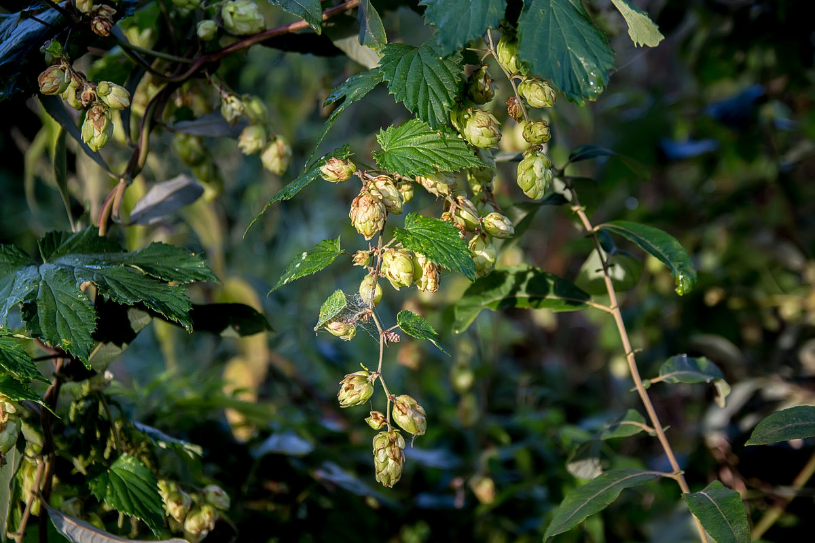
Distance of the green hop cone seen at x=388, y=457 from the lens? Report lengths in mm. Leave out the unit. -> 431
Need depth of the serrated green leaf seen at x=517, y=293 from the camera. Report lengths in mm. Leave out the unit. -> 555
need width of the serrated green leaf seen at x=517, y=293
Report lengths in mm. Leave out the unit. -> 26
